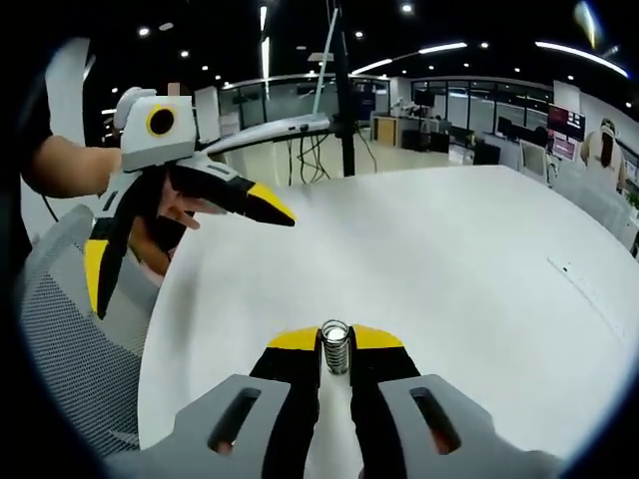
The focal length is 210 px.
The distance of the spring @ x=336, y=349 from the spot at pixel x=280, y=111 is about 225.1in.
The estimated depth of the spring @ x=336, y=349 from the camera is 4.5in.
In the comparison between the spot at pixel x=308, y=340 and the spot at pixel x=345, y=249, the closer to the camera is the spot at pixel x=308, y=340.
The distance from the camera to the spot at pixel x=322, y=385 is 5.2in.
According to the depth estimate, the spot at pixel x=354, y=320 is 7.2in from the camera.
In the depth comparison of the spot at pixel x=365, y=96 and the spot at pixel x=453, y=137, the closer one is the spot at pixel x=453, y=137.
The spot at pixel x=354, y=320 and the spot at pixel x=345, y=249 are 4.4in apart.
